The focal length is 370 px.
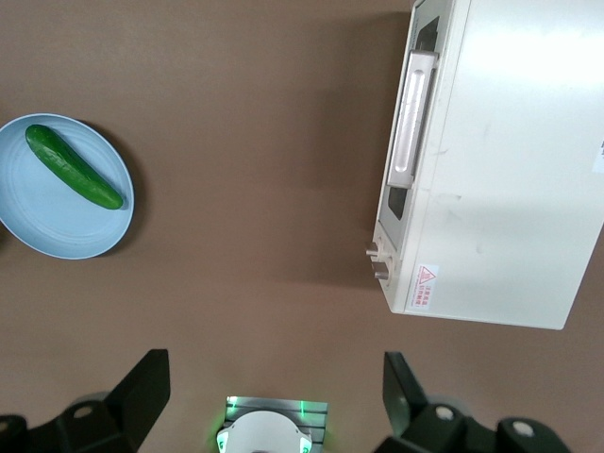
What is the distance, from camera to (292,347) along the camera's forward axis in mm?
668

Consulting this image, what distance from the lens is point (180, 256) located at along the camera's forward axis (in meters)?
0.612

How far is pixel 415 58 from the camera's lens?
1.139 ft

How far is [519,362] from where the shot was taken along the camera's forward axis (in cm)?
67.9

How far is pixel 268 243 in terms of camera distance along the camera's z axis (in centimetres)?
60.5

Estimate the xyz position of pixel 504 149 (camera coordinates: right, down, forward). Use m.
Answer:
(0.194, -0.076, 0.354)

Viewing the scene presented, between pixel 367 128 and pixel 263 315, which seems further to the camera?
pixel 263 315

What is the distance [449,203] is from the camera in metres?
0.372

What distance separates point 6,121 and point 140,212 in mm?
233

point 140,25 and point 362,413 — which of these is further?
point 362,413

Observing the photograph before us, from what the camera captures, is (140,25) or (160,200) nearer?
(140,25)

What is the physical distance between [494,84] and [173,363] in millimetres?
670

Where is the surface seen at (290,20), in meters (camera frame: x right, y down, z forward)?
(-0.022, -0.289, 0.504)

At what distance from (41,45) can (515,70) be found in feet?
1.995

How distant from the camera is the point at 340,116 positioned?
0.543 metres

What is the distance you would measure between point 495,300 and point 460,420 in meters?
0.362

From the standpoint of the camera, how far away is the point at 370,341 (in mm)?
664

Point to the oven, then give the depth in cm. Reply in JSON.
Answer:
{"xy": [509, 160], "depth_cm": 35.7}
